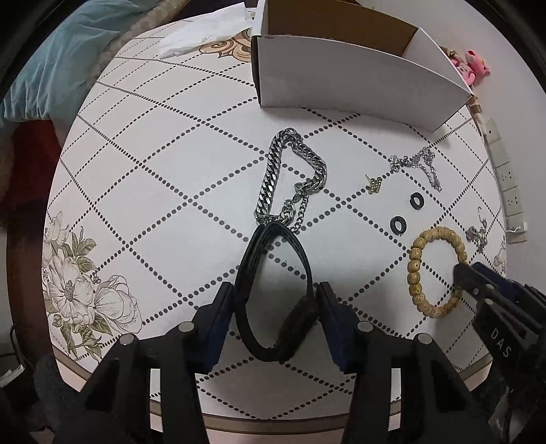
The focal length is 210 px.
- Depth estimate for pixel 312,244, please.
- The depth is 5.3 in.
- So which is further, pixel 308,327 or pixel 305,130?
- Pixel 305,130.
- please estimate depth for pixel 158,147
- Pixel 158,147 sits about 5.7 in away.
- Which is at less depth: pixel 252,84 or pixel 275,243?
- Pixel 275,243, by the look of it.
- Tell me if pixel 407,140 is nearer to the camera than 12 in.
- yes
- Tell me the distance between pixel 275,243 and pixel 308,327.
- About 2.2 in, straight-line.
